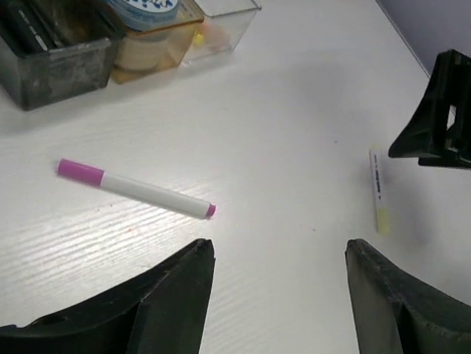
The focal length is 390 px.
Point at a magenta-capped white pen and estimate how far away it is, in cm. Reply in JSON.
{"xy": [129, 187], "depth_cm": 31.1}
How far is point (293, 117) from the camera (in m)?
0.456
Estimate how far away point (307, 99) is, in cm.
48.4
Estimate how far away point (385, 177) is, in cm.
49.4
